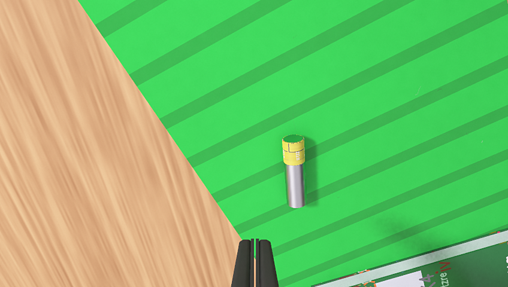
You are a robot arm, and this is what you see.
Tell me the sideways offset of the battery relative to the end effector.
right 26 millimeters

Camera view: the spot at pixel 90,163 left or right of the gripper?
left

What vertical jog, in the gripper's own frame, puts the fingertips in line with the spot at pixel 219,119?
up 21 millimeters

hmm, the spot at pixel 219,119... left of my hand or right?
left

What's the approach-axis offset to the battery from the fingertips?
82 millimeters

In camera terms, does the TCP go up or down to point at the spot at pixel 431,54?
up

